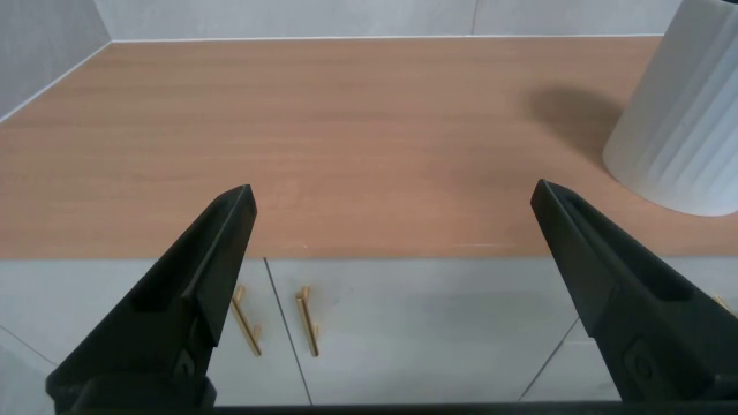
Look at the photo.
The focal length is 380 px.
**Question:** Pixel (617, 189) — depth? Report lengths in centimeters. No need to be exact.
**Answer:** Approximately 45 centimeters.

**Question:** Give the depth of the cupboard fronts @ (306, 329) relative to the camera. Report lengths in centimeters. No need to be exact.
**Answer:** Depth: 48 centimeters.

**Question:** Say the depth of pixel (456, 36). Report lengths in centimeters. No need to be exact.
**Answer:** 83 centimeters or so.

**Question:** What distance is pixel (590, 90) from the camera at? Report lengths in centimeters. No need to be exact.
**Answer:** Pixel (590, 90) sits about 64 centimeters away.

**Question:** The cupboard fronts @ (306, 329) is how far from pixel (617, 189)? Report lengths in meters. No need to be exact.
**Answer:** ~0.42 meters

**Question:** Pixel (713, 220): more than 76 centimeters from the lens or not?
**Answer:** no

